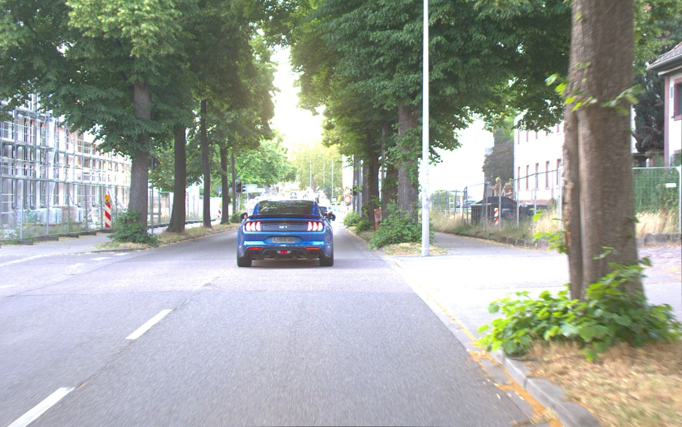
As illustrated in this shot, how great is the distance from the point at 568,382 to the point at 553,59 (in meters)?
27.5

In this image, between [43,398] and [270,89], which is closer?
[43,398]

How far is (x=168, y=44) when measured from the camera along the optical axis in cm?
3689

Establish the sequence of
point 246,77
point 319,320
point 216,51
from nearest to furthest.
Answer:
point 319,320
point 216,51
point 246,77

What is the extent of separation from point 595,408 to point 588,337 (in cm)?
170

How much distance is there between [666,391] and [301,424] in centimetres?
245

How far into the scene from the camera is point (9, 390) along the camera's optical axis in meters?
9.10

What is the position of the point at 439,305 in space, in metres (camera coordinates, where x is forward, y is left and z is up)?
(16.08, -1.34, -1.26)

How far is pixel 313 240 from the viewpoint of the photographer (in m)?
23.0

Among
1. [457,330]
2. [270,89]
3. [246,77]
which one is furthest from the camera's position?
[270,89]

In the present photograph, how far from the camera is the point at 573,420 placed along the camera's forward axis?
7.82m

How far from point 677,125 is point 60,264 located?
33632 mm

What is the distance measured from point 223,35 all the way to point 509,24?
17287 millimetres

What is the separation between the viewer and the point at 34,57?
1481 inches

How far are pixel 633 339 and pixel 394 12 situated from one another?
78.8 ft

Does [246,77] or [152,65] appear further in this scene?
[246,77]

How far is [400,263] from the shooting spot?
25.7 metres

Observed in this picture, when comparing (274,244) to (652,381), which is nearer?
(652,381)

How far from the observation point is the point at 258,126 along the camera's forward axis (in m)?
75.5

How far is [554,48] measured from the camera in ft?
123

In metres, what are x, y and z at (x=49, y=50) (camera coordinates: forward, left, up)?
(37.68, 8.96, 4.88)

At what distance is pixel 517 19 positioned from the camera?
105 ft

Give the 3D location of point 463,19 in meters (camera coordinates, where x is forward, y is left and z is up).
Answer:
(31.85, -3.27, 4.92)
